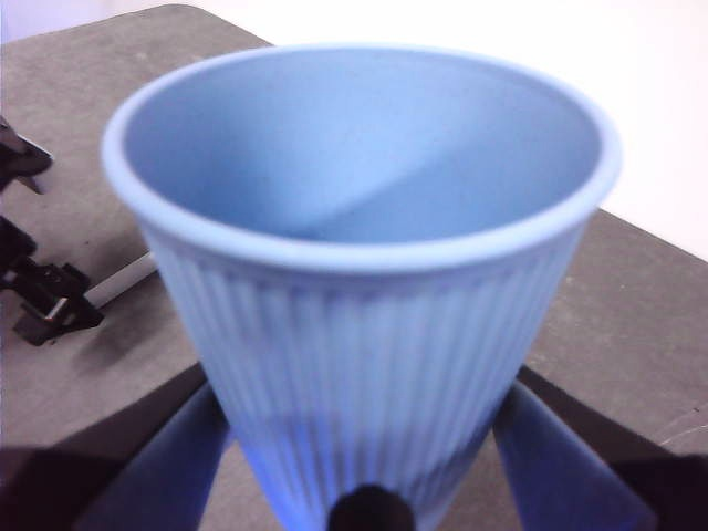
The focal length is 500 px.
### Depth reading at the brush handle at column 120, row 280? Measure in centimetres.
about 48.3 centimetres

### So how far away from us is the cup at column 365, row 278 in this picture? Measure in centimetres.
about 5.4 centimetres

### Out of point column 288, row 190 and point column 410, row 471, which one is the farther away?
point column 288, row 190

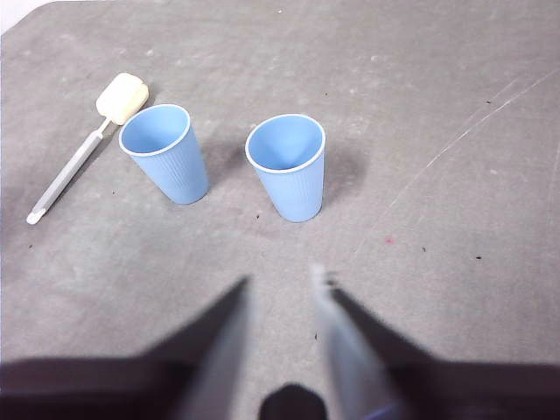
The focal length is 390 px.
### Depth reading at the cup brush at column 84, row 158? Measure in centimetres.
about 57.9 centimetres

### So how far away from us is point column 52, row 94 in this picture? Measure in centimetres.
about 70.0 centimetres

